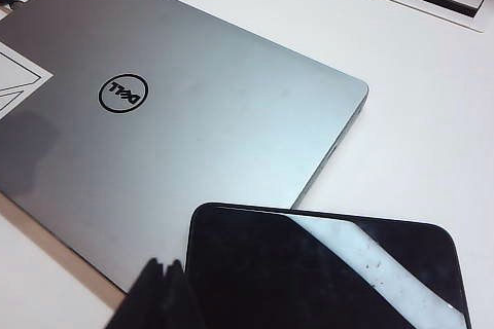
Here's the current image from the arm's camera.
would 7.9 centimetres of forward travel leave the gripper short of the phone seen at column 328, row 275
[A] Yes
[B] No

[A]

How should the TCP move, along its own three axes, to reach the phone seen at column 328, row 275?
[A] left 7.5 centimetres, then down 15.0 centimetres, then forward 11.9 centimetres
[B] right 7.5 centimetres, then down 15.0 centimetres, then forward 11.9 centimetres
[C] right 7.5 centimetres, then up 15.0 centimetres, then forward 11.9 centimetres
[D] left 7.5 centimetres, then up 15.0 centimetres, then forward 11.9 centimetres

[B]

